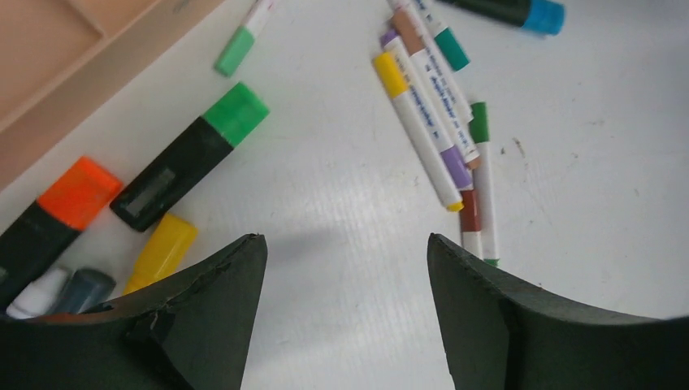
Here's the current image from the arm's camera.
Query: Suppose the camera faces due south. Is the orange cap located at (x=87, y=187) on the west or east side of the yellow marker located at (x=391, y=76)?
a) east b) west
Result: a) east
Query: A bar sliding in from the right side of the image would reach which one last, the yellow marker located at (x=391, y=76) or the orange cap located at (x=87, y=187)?
a) the orange cap b) the yellow marker
Result: a) the orange cap
Query: To look directly at the orange marker located at (x=58, y=215), should a person sharing the camera's viewpoint turn left or right?
a) left b) right
Result: a) left
Query: If objects were handed over in order from the top of the image to the bottom, which of the white cap located at (x=32, y=304) or the yellow marker located at (x=391, y=76) would be handed over last?
a) the yellow marker b) the white cap
Result: b) the white cap
